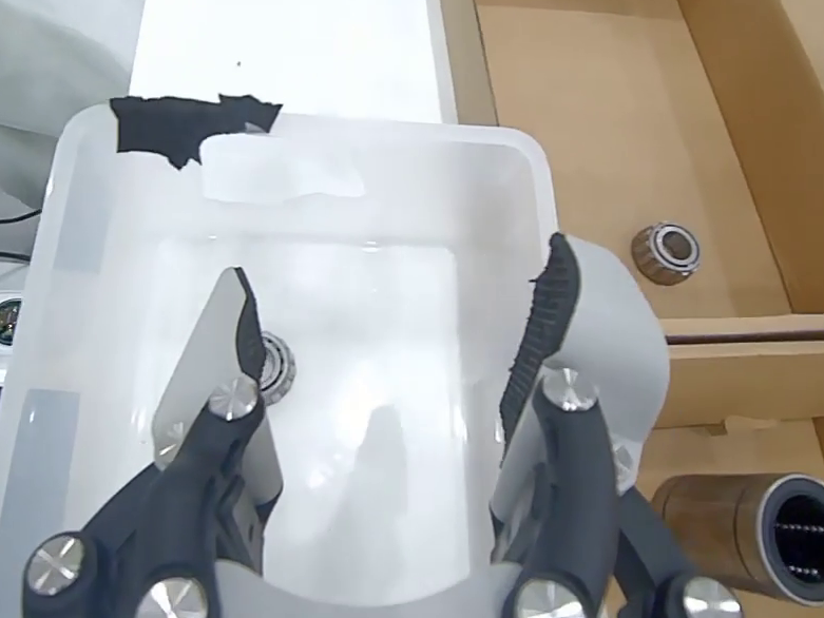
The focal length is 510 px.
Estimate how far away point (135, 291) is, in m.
0.270
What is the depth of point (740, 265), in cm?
31.3
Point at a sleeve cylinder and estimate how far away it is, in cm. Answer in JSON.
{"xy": [753, 538], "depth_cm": 19.0}
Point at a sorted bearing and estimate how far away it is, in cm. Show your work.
Pixel: (666, 251)
Edge pixels: (643, 230), (690, 276)
Size in the image = sqrt((690 - 643)^2 + (276 - 230)^2) = 66 px
Physical size ≈ 3.7 cm
Distance = focal length * physical size / size in the image = 510 * 3.7 / 66 = 28.6 cm
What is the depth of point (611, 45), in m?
0.368
